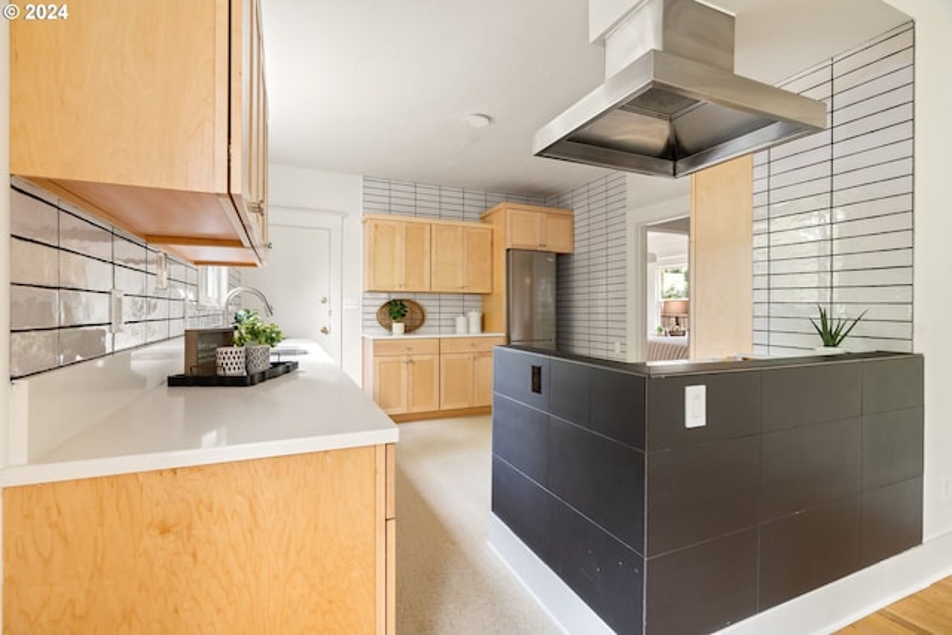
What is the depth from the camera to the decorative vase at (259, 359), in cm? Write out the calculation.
Opposite edges: (257, 344), (257, 373)
Real size across the line of sight: about 11.3 cm
Apparent size = 373 - 344 = 29 px
Focal length: about 430 px
Distance = focal length * real size / apparent size = 430 * 11.3 / 29 = 167.6 cm
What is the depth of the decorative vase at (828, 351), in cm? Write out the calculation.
Opposite edges: (813, 351), (845, 350)
Real size across the line of sight: about 13.6 cm
Apparent size = sqrt((845 - 813)^2 + (351 - 350)^2) = 32 px
Distance = focal length * real size / apparent size = 430 * 13.6 / 32 = 182.8 cm
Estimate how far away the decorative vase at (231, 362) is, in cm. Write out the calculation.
Opposite edges: (215, 361), (246, 361)
Real size across the line of sight: about 11.3 cm
Apparent size = 246 - 215 = 31 px
Distance = focal length * real size / apparent size = 430 * 11.3 / 31 = 156.7 cm
